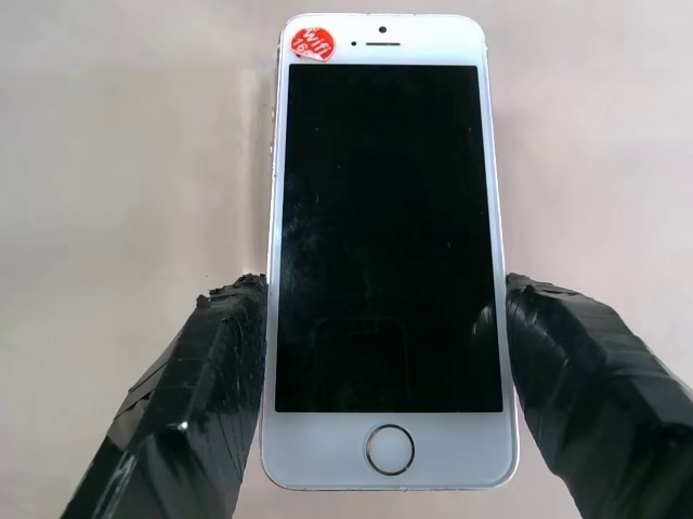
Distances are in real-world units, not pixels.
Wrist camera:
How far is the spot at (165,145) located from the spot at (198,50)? About 0.036 m
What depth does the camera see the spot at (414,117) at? About 0.107 m
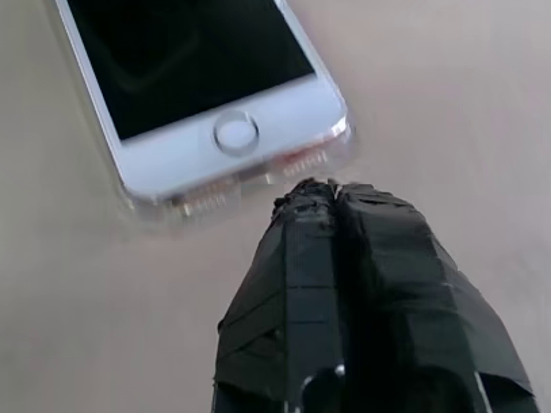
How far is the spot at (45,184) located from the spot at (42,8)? About 0.052 m
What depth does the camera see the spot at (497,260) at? About 0.126 m
